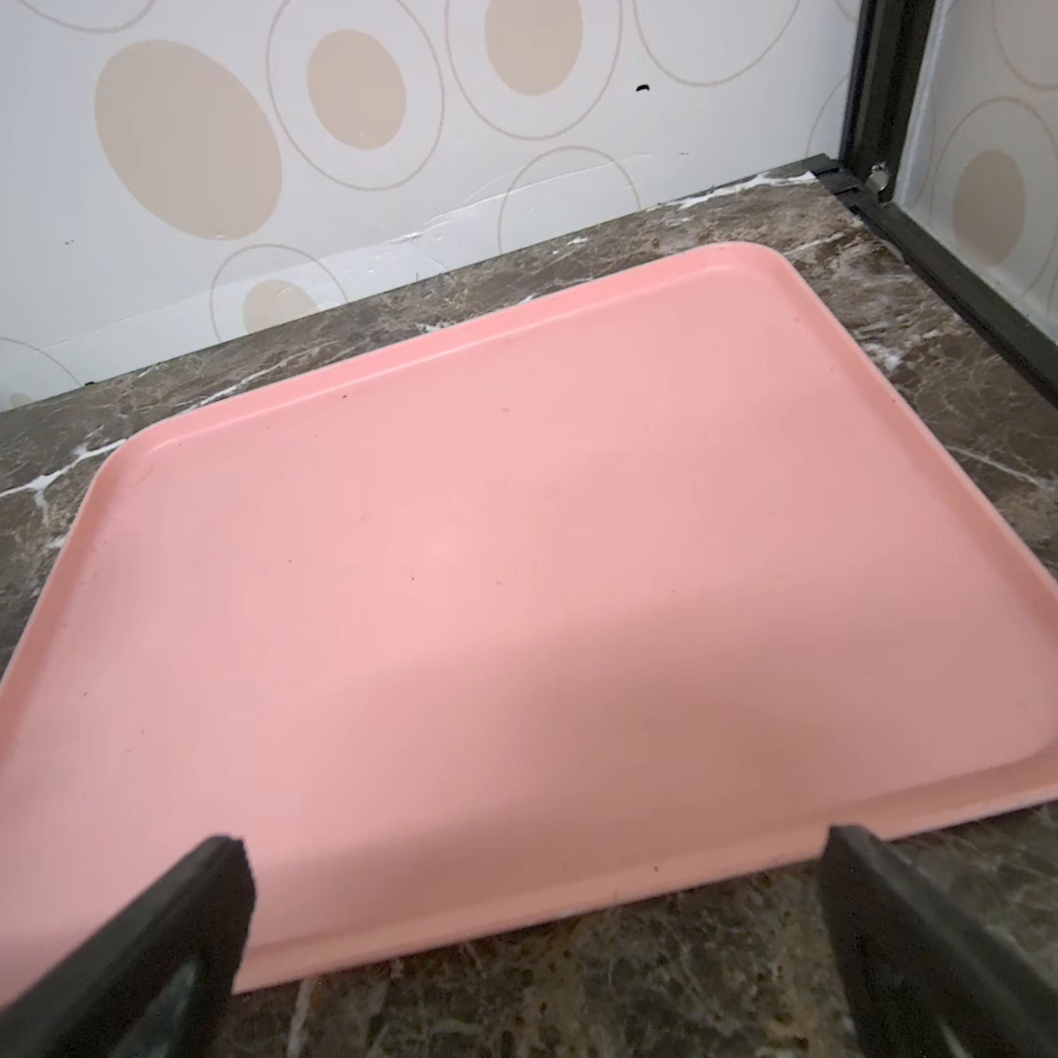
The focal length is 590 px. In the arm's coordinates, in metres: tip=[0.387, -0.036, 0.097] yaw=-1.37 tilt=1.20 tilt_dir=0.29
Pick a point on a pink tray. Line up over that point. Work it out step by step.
Pink tray: at (569, 600)
Where the gripper would land: (604, 945)
Offset right in the picture ≈ -0.004 m
Offset up in the picture ≈ 0.100 m
Picture right, in the arm's axes = (cos(yaw), sin(yaw)) = (cos(-1.37), sin(-1.37)) = (0.199, -0.980)
Picture up, in the arm's axes = (-sin(yaw), cos(yaw)) = (0.980, 0.199)
Move = offset right · picture right + offset up · picture up = -0.004 · (0.199, -0.980) + 0.100 · (0.980, 0.199) = (0.097, 0.024) m
New position = tip + move = (0.387, -0.036) + (0.097, 0.024) = (0.484, -0.012) m
Distance to move = √(0.097² + 0.024²) = 0.100 m
Lined up to begin with (within 0.02 m)? 0.100 ≥ 0.02, so no
